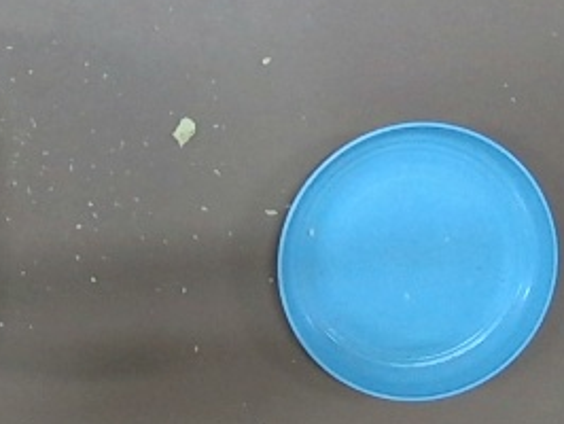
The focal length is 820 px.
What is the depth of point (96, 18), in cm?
56.9
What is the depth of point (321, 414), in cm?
60.4
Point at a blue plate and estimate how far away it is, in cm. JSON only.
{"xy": [418, 240], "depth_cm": 58.9}
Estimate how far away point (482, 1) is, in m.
0.58
